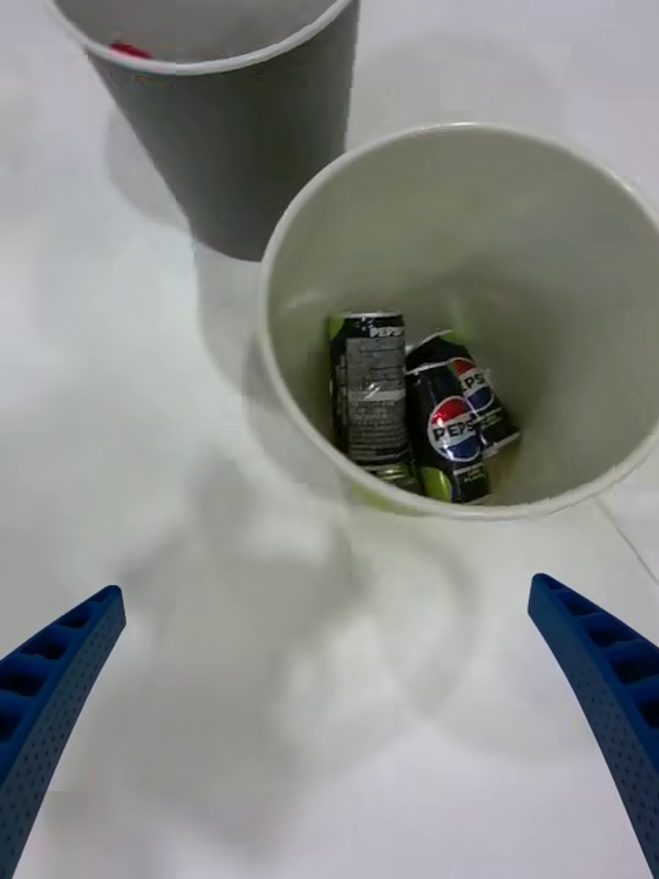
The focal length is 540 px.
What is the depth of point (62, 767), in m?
0.408
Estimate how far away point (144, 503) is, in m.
0.466
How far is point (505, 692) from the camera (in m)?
0.420
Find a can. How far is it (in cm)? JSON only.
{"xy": [445, 441], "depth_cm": 38.5}
